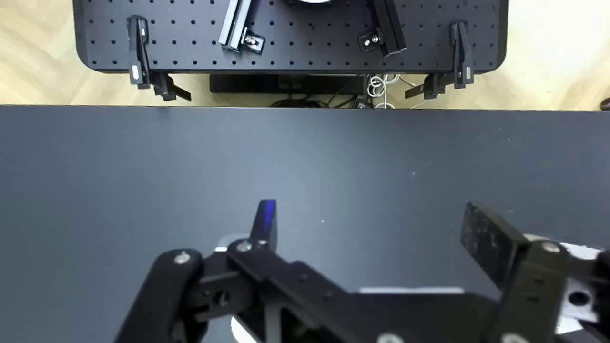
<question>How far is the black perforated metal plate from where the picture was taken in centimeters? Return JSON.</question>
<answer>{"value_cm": 58.5}</answer>
